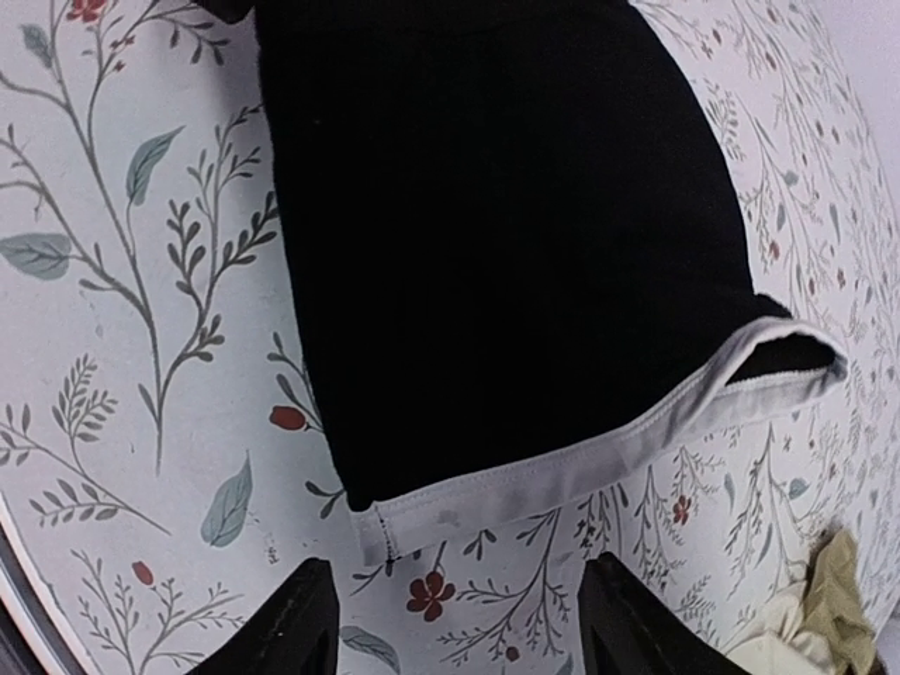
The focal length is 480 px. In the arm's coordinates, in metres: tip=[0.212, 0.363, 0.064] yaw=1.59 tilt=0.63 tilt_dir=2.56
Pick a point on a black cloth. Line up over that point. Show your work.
Black cloth: pixel (516, 239)
Going straight down, the gripper lands at: (404, 524)
Gap right in the picture ≈ 0.042 m
Gap up in the picture ≈ 0.087 m
Picture right, in the arm's axes = (cos(yaw), sin(yaw)) = (cos(1.59), sin(1.59)) = (-0.019, 1.000)
Picture up, in the arm's axes = (-sin(yaw), cos(yaw)) = (-1.000, -0.019)
Move = gap right × picture right + gap up × picture up = 0.042 × (-0.019, 1.000) + 0.087 × (-1.000, -0.019) = (-0.088, 0.040) m
Target = tip + move = (0.212, 0.363) + (-0.088, 0.040) = (0.124, 0.403) m
Distance to move = √((-0.088)² + 0.040²) = 0.097 m
Lined up already (within 0.02 m)? 0.097 ≥ 0.02, so no
